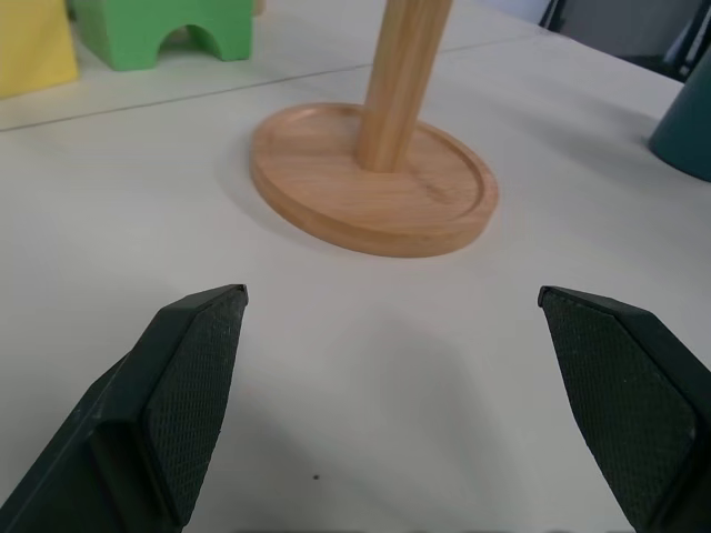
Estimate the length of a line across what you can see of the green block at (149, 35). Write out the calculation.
Real span ≈ 10.8 cm
Opposite edges: (81, 35), (251, 35)
Span in pixels = 251 - 81 = 170 px
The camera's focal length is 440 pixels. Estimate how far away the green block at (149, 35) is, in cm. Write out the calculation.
Distance from the camera = focal length × real span / span in pixels = 440 × 10.8 / 170 = 28.0 cm
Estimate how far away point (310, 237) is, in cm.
19.4
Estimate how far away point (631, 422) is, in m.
0.070
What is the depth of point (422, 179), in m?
0.228
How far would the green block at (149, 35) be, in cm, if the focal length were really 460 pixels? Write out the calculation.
Distance from the camera = focal length × real span / span in pixels = 460 × 10.8 / 170 = 29.2 cm
